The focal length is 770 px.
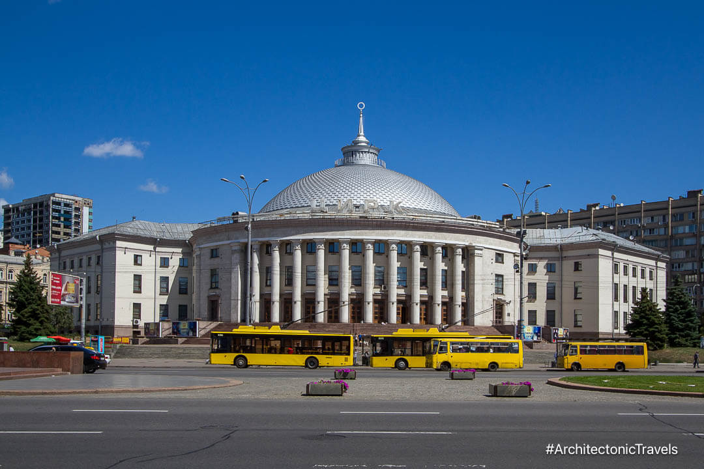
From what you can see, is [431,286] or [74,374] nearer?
[74,374]

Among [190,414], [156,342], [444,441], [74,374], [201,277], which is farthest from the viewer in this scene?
[201,277]

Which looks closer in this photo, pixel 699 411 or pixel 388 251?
pixel 699 411

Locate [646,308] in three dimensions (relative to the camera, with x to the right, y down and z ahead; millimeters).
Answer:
(25713, 6464, 67562)

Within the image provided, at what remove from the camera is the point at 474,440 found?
1391 cm

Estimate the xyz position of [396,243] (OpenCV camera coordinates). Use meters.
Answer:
(4.03, 0.80, 69.88)

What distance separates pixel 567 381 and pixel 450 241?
4272 cm

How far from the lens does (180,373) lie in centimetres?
3656

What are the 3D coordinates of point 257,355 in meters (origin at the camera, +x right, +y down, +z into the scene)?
(-5.56, 7.13, 45.34)

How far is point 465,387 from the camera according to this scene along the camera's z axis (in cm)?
2694

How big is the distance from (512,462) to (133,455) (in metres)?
5.97

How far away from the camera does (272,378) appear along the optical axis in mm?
31938

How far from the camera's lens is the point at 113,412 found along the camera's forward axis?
57.8ft

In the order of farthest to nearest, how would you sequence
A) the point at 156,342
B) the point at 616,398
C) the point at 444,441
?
the point at 156,342 → the point at 616,398 → the point at 444,441

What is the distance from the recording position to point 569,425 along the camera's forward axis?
16156 mm

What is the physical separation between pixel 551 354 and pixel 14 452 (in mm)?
49487

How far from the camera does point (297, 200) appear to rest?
7831 cm

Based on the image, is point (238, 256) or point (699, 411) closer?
point (699, 411)

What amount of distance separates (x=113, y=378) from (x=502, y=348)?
77.0ft

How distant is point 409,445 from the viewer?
13.4 metres

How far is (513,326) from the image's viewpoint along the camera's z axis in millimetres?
70750

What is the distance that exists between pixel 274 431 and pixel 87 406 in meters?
6.35

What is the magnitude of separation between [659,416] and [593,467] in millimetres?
7104
